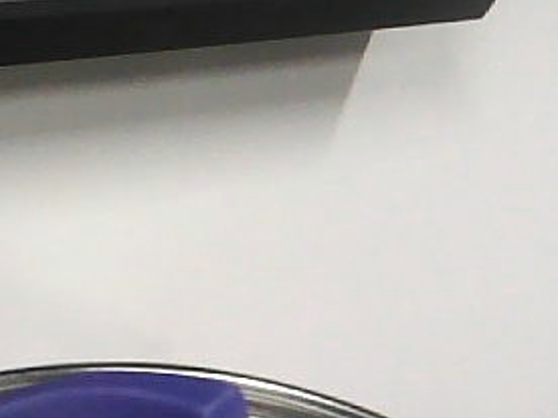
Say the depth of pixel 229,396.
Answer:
approx. 111 millimetres
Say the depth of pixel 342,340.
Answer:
approx. 554 millimetres
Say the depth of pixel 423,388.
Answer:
approx. 609 millimetres
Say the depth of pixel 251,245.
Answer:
approx. 493 millimetres
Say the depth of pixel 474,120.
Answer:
approx. 561 millimetres
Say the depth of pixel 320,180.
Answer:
approx. 508 millimetres
